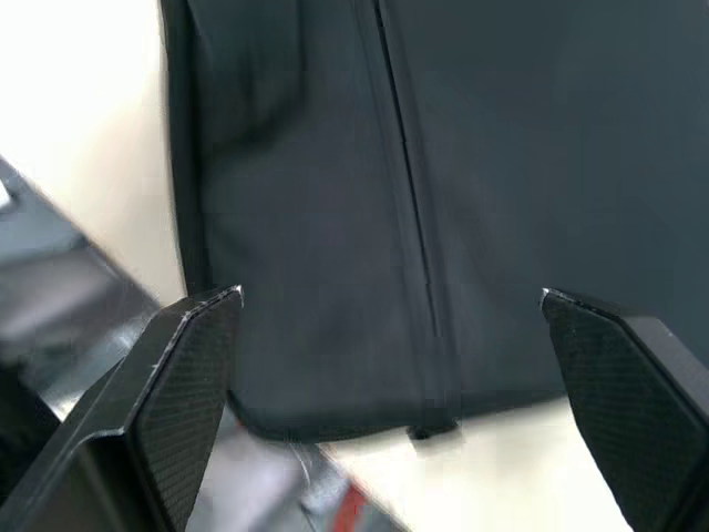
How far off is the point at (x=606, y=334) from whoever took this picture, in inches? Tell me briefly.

The camera sees the point at (x=606, y=334) at a depth of 3.1 in.

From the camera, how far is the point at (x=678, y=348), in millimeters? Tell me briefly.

The depth of the point at (x=678, y=348) is 68 mm.

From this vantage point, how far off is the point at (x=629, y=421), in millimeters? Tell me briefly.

Measured from the camera, the point at (x=629, y=421) is 73 mm away.

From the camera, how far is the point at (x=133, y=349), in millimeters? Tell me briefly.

Measured from the camera, the point at (x=133, y=349) is 71 mm away.

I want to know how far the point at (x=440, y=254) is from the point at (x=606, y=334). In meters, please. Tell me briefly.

The distance of the point at (x=440, y=254) from the point at (x=606, y=334) is about 0.112 m.

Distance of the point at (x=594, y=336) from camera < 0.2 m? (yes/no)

yes

